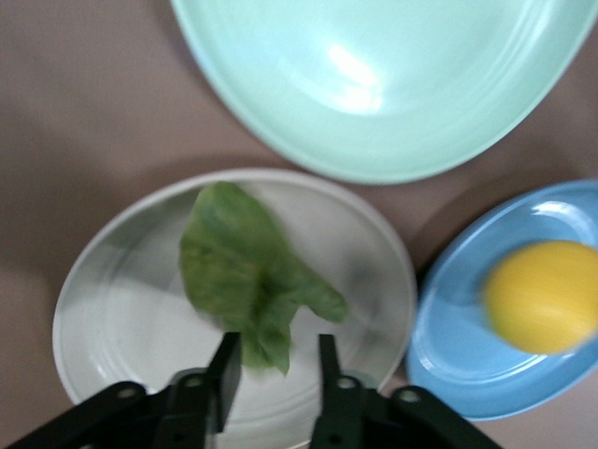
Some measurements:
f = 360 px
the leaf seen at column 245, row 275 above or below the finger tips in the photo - above
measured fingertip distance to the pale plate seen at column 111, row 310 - 9.2 centimetres
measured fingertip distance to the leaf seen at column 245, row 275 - 4.6 centimetres
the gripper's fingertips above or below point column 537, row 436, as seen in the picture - above
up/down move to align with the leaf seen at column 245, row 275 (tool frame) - 3.7 centimetres up
